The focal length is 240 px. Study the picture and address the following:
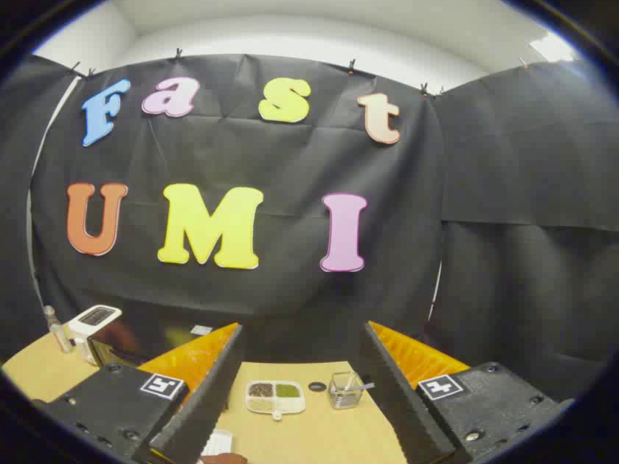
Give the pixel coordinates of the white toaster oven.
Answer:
(83, 327)

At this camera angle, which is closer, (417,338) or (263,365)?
(263,365)

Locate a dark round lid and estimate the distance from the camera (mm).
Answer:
(316, 387), 561 mm

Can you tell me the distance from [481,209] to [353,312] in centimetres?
65.7

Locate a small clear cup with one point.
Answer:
(344, 390)

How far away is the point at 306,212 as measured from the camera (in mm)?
818

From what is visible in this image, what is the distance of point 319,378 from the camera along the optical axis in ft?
2.027

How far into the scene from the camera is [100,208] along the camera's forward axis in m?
0.636

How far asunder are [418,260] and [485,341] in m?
0.456

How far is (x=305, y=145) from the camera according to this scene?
838 millimetres

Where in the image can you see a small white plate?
[217, 443]

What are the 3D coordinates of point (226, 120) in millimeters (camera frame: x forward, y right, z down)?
(770, -305, -476)

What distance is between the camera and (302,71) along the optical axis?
85.5 centimetres

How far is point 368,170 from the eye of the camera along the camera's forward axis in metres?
0.863

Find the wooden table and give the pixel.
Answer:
(308, 437)

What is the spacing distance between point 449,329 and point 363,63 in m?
1.465

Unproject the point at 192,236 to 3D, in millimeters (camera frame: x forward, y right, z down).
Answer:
(732, -386, 14)

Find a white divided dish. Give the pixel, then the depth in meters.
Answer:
(274, 396), 0.492 meters

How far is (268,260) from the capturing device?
778 mm

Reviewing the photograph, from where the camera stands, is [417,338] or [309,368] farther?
[417,338]

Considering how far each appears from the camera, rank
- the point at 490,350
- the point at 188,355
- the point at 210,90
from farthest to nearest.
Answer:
the point at 210,90, the point at 490,350, the point at 188,355

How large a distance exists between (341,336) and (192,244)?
2.127 ft

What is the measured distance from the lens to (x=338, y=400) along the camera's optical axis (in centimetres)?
45.9
